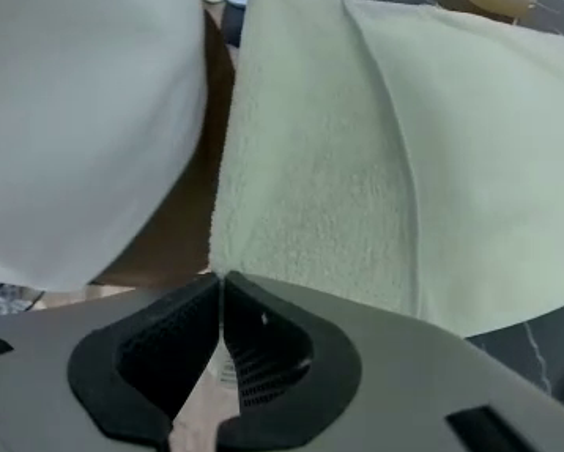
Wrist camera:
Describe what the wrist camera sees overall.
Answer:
A gripper with black fingertips is at the bottom of the frame, right by a pale greenish-white cloth with a fuzzy section and a smoother section. A large smooth white shape fills the upper left with a brown surface next to it. Parts of a dark surface with light veins show on the right.
Can you measure the point at (396, 33) to the towel near (418, 136)? [meters] No need to be exact. Answer in JSON.
Answer:
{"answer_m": 0.10}
which is deeper the point at (377, 224) or the point at (396, 33)
Answer in JSON.
Answer:
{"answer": "point at (396, 33)"}
Is the towel near (418, 136) more than 0.35 m from where the picture was taken? Answer in JSON.
Answer:
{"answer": false}
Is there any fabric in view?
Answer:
Yes, pale cloth.
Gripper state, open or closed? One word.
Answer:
Closed
